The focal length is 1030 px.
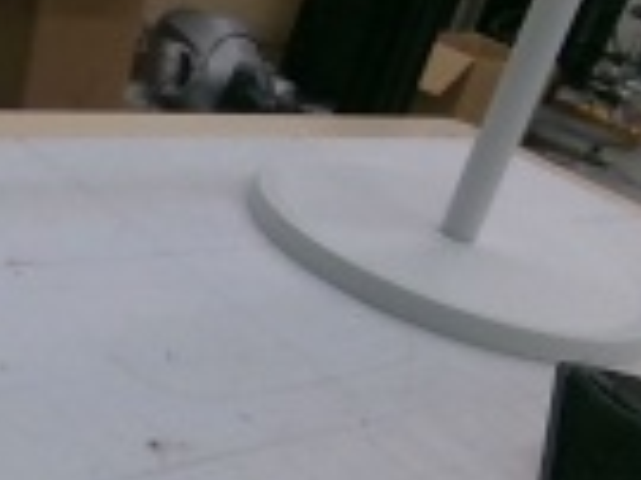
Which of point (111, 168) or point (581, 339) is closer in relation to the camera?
point (581, 339)

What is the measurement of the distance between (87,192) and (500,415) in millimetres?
212

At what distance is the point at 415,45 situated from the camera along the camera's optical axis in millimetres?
1661

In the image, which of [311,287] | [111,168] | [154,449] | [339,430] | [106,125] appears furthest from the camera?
[106,125]

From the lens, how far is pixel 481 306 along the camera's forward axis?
47.3cm

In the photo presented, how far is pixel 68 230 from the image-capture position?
0.440 metres

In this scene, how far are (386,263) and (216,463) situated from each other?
0.613 feet

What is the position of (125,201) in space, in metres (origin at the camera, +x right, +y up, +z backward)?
(-0.092, 0.019, -0.490)

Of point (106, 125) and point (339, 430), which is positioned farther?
point (106, 125)

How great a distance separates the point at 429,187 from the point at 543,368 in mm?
179

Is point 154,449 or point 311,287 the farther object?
point 311,287

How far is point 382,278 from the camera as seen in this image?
1.533 feet

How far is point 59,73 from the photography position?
234.9 centimetres

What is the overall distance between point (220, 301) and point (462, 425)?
0.104 m

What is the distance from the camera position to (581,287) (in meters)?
0.544

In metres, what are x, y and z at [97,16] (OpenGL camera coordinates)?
(-0.502, 0.503, -2.343)

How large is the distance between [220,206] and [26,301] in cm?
16.9

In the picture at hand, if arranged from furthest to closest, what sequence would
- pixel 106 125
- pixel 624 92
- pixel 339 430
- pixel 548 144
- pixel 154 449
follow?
pixel 624 92 > pixel 548 144 > pixel 106 125 > pixel 339 430 > pixel 154 449

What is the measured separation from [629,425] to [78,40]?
7.746ft

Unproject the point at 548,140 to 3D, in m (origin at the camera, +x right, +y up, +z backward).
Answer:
(0.712, 0.313, -3.744)

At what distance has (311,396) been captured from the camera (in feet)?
1.234

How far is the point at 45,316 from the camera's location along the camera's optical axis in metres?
0.367

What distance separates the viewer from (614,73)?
4.160 metres
